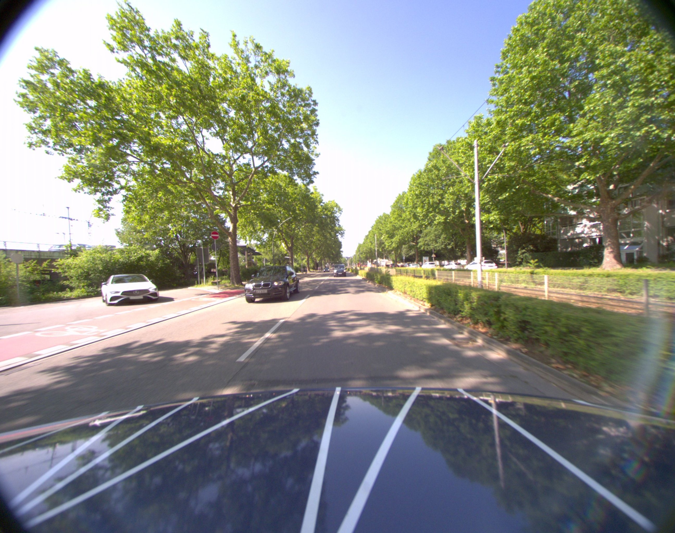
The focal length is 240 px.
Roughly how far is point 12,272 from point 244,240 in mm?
26945

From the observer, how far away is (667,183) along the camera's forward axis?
23.7m

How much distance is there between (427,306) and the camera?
7.97 m

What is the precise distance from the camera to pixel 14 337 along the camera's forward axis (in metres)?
6.23

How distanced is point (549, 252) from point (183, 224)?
142ft

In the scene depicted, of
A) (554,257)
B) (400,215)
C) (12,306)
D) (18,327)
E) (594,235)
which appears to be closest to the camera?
(18,327)

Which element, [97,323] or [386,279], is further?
[386,279]

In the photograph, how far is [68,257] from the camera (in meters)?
19.8

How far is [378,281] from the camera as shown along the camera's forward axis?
16996 mm

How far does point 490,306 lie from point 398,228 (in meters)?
63.6

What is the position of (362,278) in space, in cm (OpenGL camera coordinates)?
(276, -111, -2789)

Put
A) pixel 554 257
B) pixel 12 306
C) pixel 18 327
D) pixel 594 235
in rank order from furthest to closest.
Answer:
pixel 594 235
pixel 554 257
pixel 12 306
pixel 18 327

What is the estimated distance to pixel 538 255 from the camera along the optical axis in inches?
1174

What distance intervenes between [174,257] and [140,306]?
22.8 metres

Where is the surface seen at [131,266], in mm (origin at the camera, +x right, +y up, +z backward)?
(-18148, 278, -20785)

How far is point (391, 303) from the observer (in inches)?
396

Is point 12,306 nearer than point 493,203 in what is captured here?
Yes

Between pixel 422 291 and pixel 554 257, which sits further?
pixel 554 257

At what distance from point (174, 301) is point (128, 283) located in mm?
3180

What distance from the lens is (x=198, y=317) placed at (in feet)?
29.2

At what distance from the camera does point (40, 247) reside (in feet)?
62.0

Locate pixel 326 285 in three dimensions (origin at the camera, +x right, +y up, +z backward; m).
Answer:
(-1.04, -1.39, -19.50)

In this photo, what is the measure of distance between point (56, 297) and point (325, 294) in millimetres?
18106
